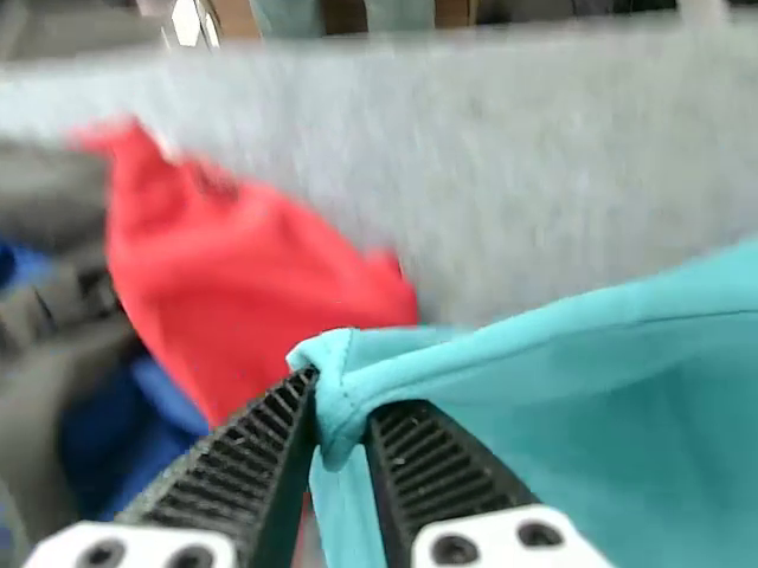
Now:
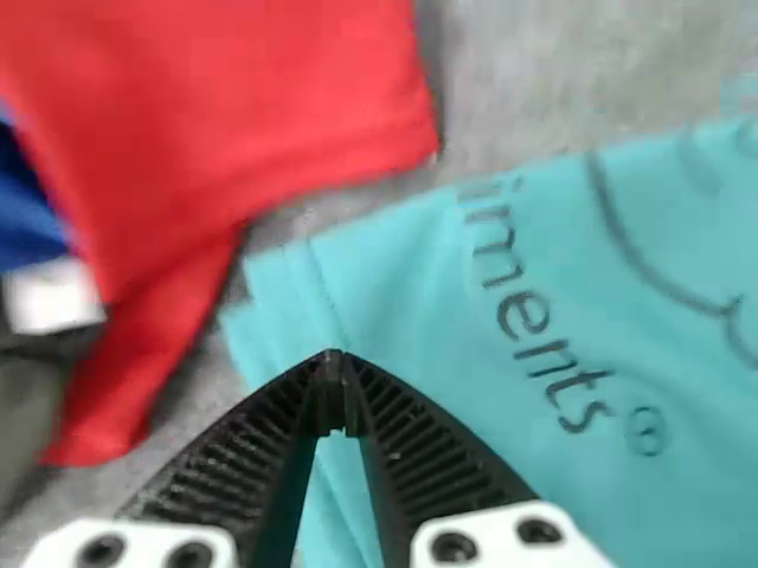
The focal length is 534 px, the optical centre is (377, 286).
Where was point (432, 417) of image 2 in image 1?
on the gripper
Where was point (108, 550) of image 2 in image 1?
on the gripper
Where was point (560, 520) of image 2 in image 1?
on the gripper
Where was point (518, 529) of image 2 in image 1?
on the gripper
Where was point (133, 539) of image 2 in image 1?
on the gripper
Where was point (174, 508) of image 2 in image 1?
on the gripper
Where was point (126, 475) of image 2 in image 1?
out of view
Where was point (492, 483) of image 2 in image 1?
on the gripper
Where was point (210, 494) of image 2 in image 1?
on the gripper
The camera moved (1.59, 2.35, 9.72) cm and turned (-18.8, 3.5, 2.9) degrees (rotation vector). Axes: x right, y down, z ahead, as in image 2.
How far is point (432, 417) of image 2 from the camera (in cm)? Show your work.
Match in image 1: it moves with the camera, so can't triangulate
Estimated depth ≈ 10.6 cm
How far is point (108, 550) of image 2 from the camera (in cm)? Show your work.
Match in image 1: it moves with the camera, so can't triangulate
Estimated depth ≈ 7.2 cm
